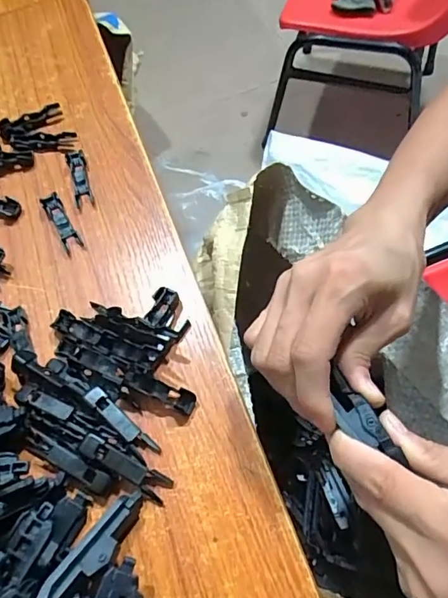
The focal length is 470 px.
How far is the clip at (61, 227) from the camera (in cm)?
34.9
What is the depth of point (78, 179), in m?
0.36
